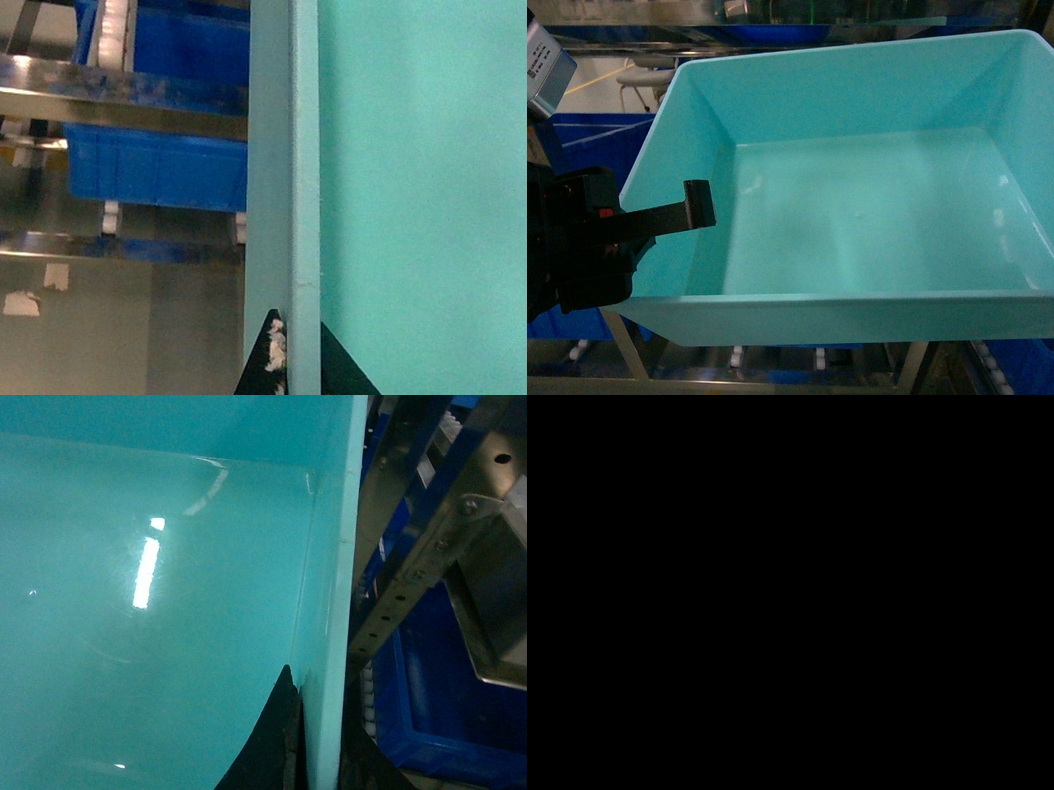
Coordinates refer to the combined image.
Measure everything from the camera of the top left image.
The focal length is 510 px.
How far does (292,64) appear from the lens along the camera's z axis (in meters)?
0.077

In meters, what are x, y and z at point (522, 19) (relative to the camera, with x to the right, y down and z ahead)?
(0.108, -0.075, 0.221)

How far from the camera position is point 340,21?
0.671ft

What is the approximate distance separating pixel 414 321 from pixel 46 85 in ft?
1.252

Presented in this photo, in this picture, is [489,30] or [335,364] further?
[489,30]

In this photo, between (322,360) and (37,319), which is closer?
(322,360)

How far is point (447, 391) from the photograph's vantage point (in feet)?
0.568

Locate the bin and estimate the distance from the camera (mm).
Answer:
[460, 153], 201 mm

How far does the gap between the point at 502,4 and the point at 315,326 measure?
0.197 metres

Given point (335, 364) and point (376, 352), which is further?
point (376, 352)

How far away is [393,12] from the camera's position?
20.9cm

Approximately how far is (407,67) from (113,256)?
28.41 inches

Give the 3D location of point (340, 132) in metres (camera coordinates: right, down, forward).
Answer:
(0.029, -0.024, 0.194)

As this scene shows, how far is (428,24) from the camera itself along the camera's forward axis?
8.31 inches

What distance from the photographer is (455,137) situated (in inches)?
7.95

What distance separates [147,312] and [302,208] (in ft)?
2.900

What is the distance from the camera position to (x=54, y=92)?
440 millimetres

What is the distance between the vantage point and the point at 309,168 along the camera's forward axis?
0.080 metres
